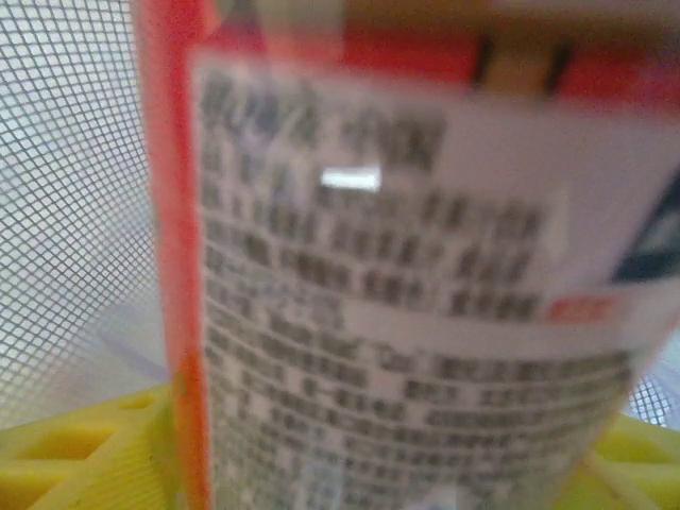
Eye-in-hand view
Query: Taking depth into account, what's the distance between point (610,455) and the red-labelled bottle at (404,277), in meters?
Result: 0.053 m.
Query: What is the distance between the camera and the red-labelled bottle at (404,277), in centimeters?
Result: 5.0 cm.
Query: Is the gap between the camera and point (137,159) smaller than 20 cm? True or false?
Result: False.
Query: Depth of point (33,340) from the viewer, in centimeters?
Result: 30.3 cm.
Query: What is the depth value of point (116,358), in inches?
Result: 11.9 in.
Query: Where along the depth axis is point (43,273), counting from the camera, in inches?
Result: 12.5 in.
